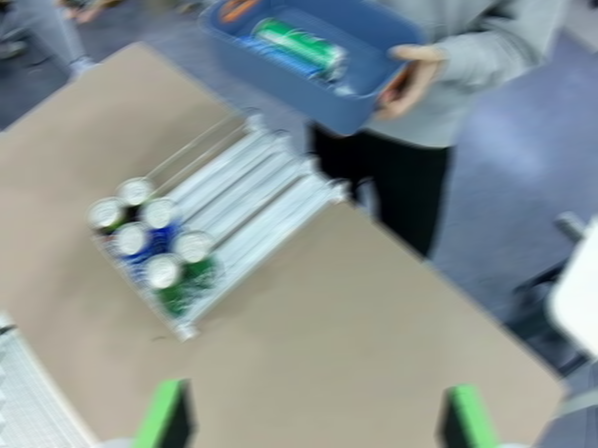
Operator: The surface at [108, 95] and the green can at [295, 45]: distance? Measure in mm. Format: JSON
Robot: {"value_mm": 526}
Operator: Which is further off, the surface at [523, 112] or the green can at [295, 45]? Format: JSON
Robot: {"value": "surface at [523, 112]"}
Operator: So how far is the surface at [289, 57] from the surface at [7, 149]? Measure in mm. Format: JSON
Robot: {"value_mm": 665}
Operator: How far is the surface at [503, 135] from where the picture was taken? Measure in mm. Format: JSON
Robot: {"value_mm": 2145}
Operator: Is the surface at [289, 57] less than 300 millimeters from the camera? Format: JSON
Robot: {"value": false}
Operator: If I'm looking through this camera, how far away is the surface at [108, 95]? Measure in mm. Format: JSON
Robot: {"value_mm": 971}
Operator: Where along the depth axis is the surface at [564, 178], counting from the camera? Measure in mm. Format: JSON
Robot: {"value_mm": 2044}
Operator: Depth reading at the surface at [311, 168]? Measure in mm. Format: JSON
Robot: {"value_mm": 878}
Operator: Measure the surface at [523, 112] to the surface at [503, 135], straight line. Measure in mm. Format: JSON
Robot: {"value_mm": 241}
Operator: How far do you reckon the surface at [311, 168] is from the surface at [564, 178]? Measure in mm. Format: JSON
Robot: {"value_mm": 1719}
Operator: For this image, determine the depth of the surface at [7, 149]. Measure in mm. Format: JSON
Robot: {"value_mm": 891}
